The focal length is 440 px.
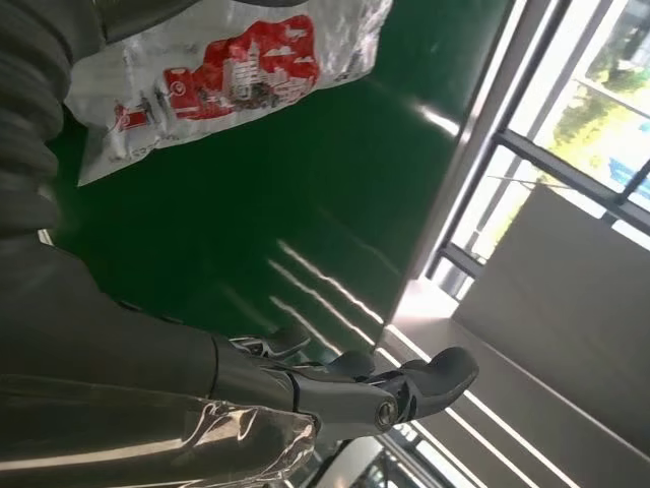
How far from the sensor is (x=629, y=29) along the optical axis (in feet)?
7.31

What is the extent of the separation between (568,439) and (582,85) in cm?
221.0

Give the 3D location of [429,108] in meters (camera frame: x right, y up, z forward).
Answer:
(0.179, 0.232, 0.739)

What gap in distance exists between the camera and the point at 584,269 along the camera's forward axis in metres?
2.34

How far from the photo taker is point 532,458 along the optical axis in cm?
262.7

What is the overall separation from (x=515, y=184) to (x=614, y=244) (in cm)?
98.1

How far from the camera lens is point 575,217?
7.422ft

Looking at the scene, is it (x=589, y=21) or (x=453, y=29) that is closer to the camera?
(x=453, y=29)

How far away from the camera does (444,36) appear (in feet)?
2.11

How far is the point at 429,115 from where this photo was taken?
2.461 feet

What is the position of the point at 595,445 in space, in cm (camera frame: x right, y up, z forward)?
(173.6, -129.5, 265.0)

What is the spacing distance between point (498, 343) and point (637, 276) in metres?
1.06

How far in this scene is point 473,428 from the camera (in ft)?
9.00

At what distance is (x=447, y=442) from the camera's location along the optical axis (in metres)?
2.71

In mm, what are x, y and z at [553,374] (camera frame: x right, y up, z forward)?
(1510, -865, 2772)

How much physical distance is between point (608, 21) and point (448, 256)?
1.94 meters

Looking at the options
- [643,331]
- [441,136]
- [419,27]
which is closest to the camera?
[419,27]

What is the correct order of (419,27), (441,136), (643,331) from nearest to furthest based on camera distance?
(419,27), (441,136), (643,331)

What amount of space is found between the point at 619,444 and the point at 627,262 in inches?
52.40

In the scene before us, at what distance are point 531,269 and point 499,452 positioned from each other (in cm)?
116.8

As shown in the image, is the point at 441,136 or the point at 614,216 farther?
the point at 614,216

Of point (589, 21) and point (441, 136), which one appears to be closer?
point (441, 136)

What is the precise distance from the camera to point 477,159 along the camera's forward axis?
2.95m
